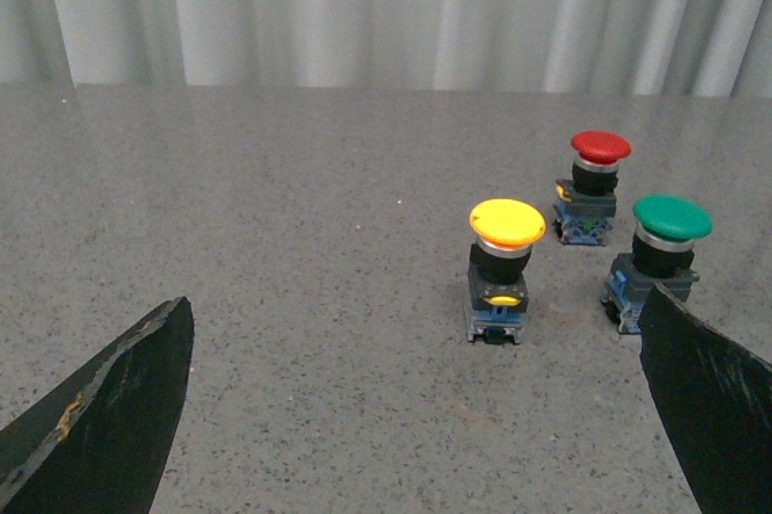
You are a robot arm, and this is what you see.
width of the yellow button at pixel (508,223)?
0.038 m
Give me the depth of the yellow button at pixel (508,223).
0.277 m
